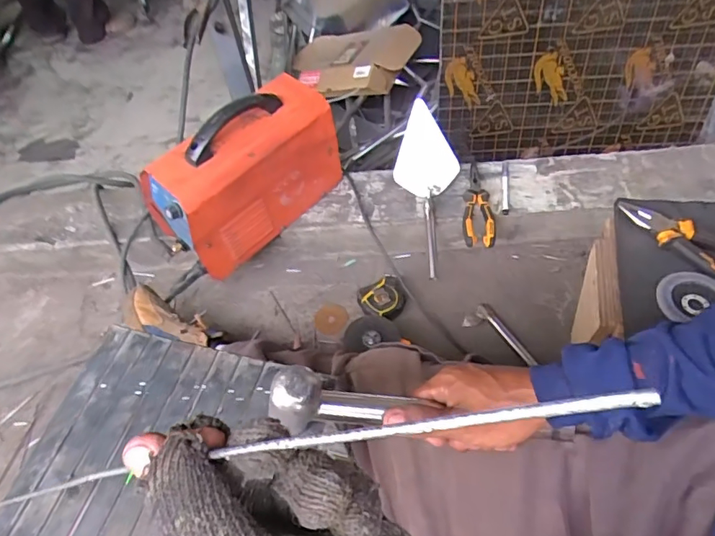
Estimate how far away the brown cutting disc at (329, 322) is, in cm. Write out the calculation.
Edge pixels: (313, 319), (348, 319)
Real size ≈ 6.7 cm
Size in pixels = 348 − 313 = 35 px
Focal length ≈ 500 px
Depth = focal length × real size ÷ size in pixels = 500 × 6.7 ÷ 35 = 95.7 cm
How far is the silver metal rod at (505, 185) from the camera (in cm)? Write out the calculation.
Edge pixels: (505, 162), (505, 214)
Real size ≈ 10.1 cm
Size in pixels = 214 − 162 = 52 px
Depth = focal length × real size ÷ size in pixels = 500 × 10.1 ÷ 52 = 97.1 cm
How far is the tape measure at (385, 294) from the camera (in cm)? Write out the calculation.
Edge pixels: (362, 311), (403, 289)
Real size ≈ 8.6 cm
Size in pixels = √((403 − 362)² + (311 − 289)²) = 47 px
Depth = focal length × real size ÷ size in pixels = 500 × 8.6 ÷ 47 = 91.5 cm
